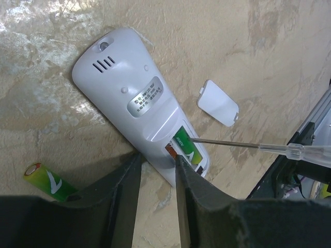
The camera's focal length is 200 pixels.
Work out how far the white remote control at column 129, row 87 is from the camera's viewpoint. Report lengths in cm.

roughly 10.9 cm

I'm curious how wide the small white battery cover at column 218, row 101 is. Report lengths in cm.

roughly 2.7 cm

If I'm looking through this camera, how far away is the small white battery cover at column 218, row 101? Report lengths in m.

roughly 0.196 m

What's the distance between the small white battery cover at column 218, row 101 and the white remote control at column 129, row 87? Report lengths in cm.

roughly 11.1 cm

